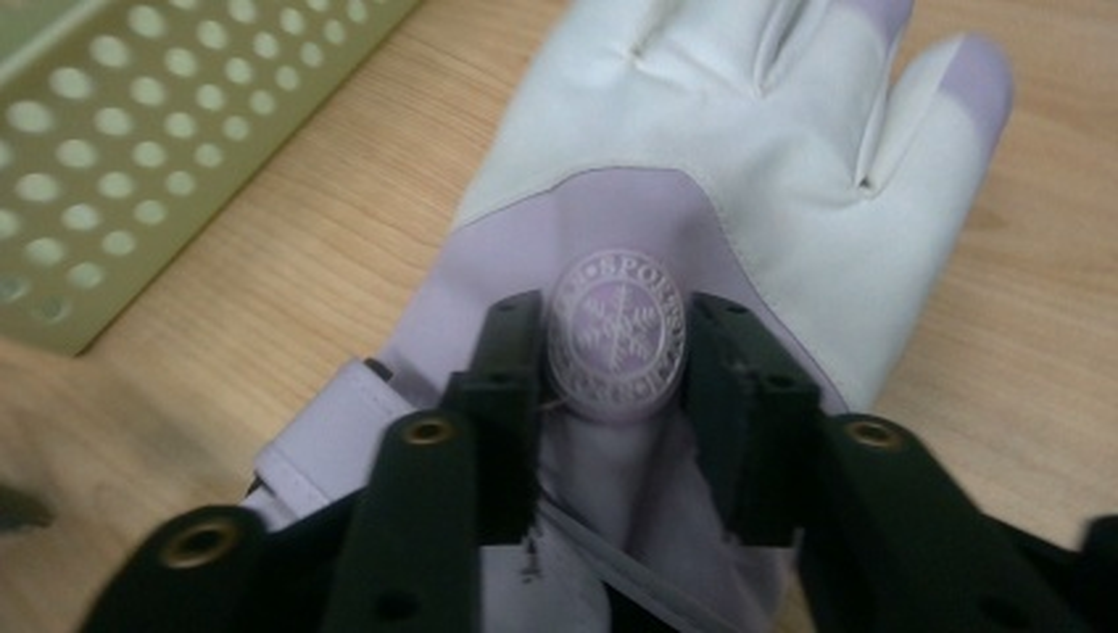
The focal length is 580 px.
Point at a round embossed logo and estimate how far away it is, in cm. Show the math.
Position in the image: (615, 325)
Edge pixels: (617, 251), (617, 420)
Span in the image = 420 - 251 = 169 px
True span ~ 2.8 cm
Depth = focal length * true span / span in the image = 580 * 2.8 / 169 = 9.6 cm
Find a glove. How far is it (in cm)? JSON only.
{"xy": [715, 164], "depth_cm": 11.1}
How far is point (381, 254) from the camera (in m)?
0.212
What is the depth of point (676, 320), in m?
0.093
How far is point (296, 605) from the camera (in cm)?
5.7
